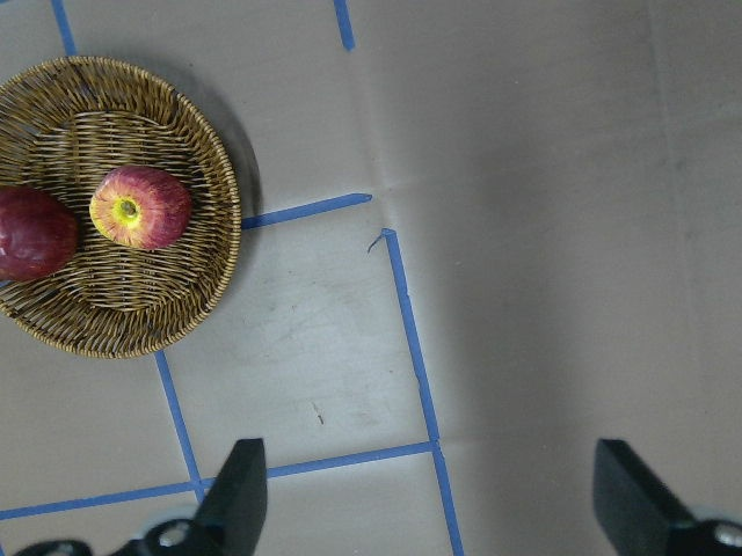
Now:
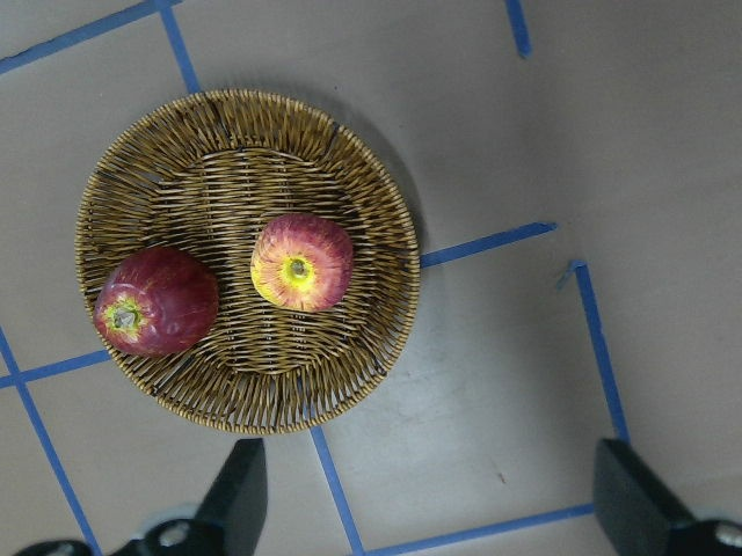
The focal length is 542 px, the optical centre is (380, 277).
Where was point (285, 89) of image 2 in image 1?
[147, 62]
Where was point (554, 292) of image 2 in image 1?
[368, 255]
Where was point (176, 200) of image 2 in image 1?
[51, 151]
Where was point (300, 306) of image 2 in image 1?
[128, 241]
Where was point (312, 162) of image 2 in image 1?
[166, 126]
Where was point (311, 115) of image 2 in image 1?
[154, 82]
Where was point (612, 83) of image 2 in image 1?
[417, 79]
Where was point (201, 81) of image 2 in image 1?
[79, 51]
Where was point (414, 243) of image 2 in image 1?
[236, 198]
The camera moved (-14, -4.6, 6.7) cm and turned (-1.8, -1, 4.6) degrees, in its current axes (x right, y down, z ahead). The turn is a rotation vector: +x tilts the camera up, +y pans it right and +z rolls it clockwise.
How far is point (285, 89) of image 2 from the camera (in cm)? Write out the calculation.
In image 1: (147, 62)
Lens distortion: small
With the camera's turn undone = (147, 62) rotated by (1.8, 1, -4.6) degrees = (138, 63)
Disparity in x = 138 - 285 = -147 px
Pixels from centre = 138 - 380 = -242 px
Depth = (focal length * move right - pixels from centre * move ahead) / disparity = (542 * (-14) - (-242) * 6.7) / (-147) = (-7588 - (-1621.4)) / (-147) = -5966.6 / (-147) = 40.6 cm
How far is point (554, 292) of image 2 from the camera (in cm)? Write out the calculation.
In image 1: (368, 255)
Lens distortion: small
With the camera's turn undone = (368, 255) rotated by (1.8, 1, -4.6) degrees = (375, 239)
Disparity in x = 375 - 554 = -179 px
Pixels from centre = 375 - 380 = -5 px
Depth = (focal length * move right - pixels from centre * move ahead) / disparity = (542 * (-14) - (-5) * 6.7) / (-179) = (-7588 - (-33.5)) / (-179) = -7554.5 / (-179) = 42.2 cm
